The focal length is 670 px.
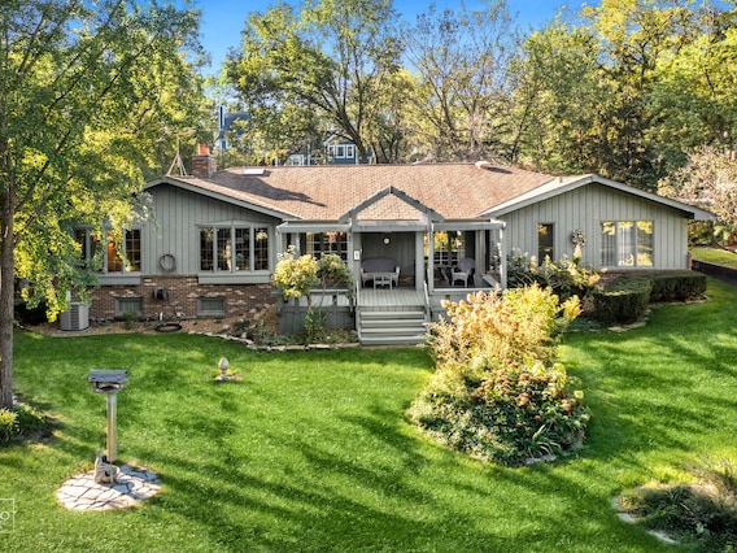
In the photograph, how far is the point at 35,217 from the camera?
35.5 feet

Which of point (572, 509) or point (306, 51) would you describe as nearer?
point (572, 509)

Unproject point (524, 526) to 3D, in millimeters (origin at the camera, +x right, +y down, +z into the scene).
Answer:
(1875, 2995, 8005)

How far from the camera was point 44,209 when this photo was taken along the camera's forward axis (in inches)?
428

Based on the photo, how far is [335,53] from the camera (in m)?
34.9

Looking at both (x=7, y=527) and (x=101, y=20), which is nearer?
(x=7, y=527)

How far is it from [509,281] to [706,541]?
11.8 meters

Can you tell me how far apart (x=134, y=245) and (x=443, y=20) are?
21689 millimetres

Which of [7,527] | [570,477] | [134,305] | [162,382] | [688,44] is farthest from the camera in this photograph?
[688,44]

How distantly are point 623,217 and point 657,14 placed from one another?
2009 centimetres

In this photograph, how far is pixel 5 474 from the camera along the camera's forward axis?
9.28 metres

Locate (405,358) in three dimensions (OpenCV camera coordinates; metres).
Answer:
(0.84, 1.87, 15.19)

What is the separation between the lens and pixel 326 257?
56.6 ft

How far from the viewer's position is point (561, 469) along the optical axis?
955 centimetres

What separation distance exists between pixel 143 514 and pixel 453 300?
36.0ft

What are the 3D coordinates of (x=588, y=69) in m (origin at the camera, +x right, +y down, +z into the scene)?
(11.48, -10.80, 34.83)

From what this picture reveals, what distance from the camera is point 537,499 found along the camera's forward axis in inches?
342

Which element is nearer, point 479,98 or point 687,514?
point 687,514

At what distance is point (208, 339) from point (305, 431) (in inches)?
275

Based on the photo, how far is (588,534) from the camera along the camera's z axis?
7.80 metres

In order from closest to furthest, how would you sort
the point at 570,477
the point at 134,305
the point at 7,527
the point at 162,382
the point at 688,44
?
1. the point at 7,527
2. the point at 570,477
3. the point at 162,382
4. the point at 134,305
5. the point at 688,44

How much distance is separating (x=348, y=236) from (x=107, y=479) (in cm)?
1148

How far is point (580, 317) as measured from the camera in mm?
18194
